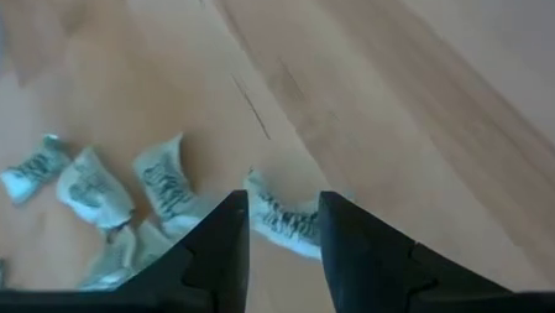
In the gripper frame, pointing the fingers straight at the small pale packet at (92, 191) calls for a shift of 8.7 cm to the left and 3.6 cm down.
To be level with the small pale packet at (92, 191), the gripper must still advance 7.9 cm.
